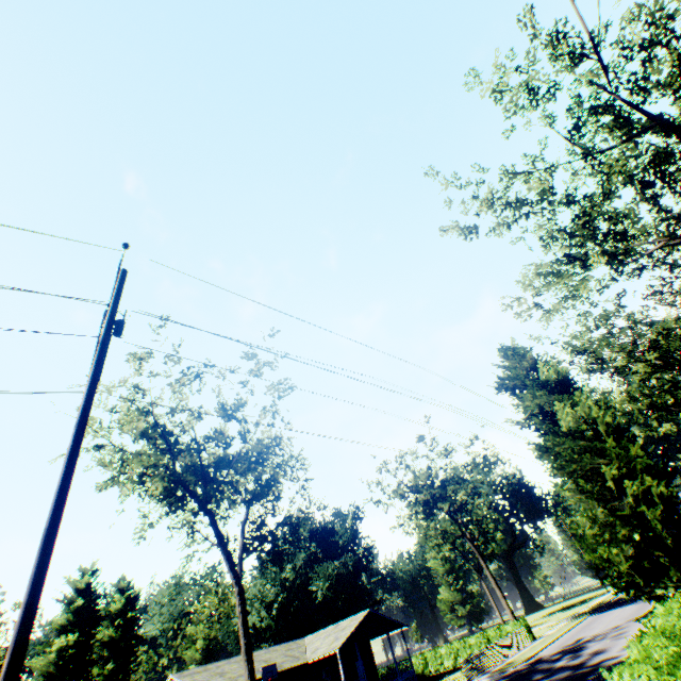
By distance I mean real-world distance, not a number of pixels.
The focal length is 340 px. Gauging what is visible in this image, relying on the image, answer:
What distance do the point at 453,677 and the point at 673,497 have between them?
2711 cm

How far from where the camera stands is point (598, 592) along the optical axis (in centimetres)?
6800

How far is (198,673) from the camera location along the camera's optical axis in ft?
98.8

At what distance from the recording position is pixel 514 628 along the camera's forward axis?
113 feet

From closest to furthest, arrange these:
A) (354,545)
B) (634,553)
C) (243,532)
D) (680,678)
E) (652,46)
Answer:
(680,678) → (652,46) → (634,553) → (243,532) → (354,545)

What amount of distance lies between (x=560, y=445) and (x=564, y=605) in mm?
71492

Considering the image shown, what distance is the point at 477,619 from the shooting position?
255ft

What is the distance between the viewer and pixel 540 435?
2209 centimetres

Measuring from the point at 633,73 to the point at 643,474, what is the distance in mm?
17144

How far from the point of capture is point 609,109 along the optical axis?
14320 millimetres

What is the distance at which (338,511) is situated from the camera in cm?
6241

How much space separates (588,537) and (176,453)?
23.7 meters

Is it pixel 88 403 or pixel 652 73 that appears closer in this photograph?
pixel 88 403

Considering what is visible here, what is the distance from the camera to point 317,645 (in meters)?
34.7

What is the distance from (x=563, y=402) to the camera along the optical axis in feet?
65.3

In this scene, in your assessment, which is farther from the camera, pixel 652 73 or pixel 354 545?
pixel 354 545

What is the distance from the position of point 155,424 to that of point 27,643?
2077 cm

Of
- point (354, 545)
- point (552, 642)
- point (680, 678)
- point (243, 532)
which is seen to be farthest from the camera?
point (354, 545)

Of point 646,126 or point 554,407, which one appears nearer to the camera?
point 646,126

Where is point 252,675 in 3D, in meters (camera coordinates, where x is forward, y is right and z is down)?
(17.62, -4.54, 17.32)

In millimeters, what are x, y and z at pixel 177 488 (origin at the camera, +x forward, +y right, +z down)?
(23344, -11198, 10176)

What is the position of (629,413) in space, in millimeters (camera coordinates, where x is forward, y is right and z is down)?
(41188, 34945, 8817)

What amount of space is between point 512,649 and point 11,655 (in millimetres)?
40761
